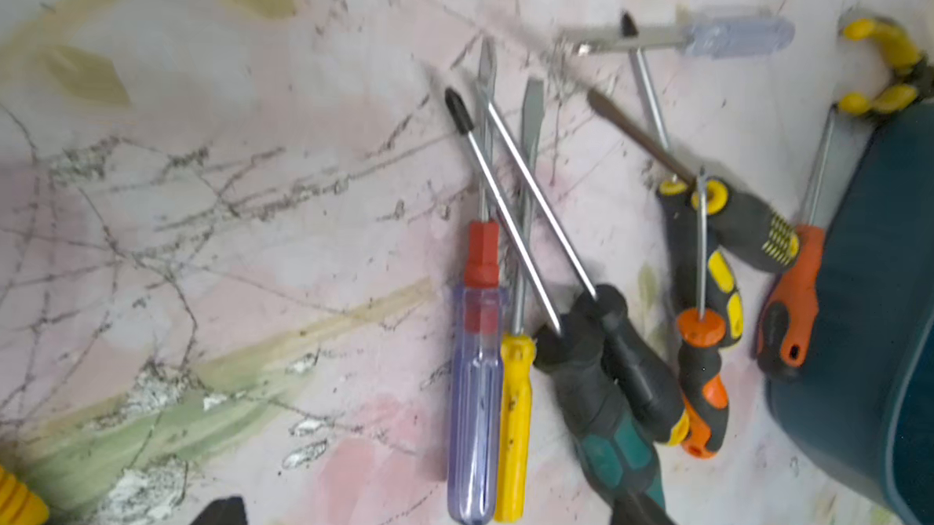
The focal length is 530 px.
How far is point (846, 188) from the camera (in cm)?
33.6
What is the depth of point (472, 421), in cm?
19.5
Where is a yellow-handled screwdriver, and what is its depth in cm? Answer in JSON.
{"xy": [519, 349], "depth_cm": 20.6}
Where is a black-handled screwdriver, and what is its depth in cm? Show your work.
Location: (645, 375)
Edge pixels: (493, 126), (682, 441)
Span in the image = sqrt((682 - 493)^2 + (441 - 126)^2) = 367 px
Real span ≈ 16.2 cm
Depth = focal length * real span / span in the image = 530 * 16.2 / 367 = 23.4 cm
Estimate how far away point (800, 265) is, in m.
0.298
